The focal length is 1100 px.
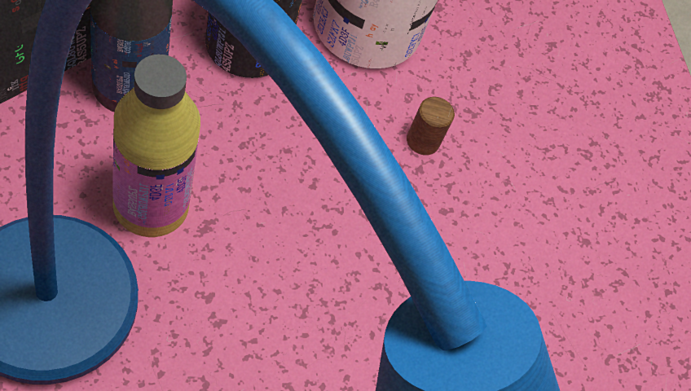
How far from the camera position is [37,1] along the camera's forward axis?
28.57 inches

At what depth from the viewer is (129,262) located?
738 mm

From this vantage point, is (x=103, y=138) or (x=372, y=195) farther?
(x=103, y=138)

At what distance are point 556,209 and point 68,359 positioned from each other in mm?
378

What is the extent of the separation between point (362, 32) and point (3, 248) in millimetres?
303

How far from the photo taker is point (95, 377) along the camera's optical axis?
27.97 inches

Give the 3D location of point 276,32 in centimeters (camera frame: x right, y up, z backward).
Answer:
(-1.7, 4.1, -27.6)

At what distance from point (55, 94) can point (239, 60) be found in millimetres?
352

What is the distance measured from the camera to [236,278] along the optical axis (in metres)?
0.762

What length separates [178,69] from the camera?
644mm

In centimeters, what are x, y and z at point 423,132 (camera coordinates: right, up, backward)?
(5.8, 4.7, -81.4)

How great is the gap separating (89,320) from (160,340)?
0.165 ft

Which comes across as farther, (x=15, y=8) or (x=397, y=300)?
(x=397, y=300)

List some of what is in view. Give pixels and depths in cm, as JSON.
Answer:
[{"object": "cylinder", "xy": [430, 125], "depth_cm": 80.4}, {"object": "bottle", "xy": [155, 149], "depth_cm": 66.5}]

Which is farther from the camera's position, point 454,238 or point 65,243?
point 454,238

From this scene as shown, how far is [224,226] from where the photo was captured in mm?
780

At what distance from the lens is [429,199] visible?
822 millimetres

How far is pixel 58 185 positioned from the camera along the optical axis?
77.0 centimetres
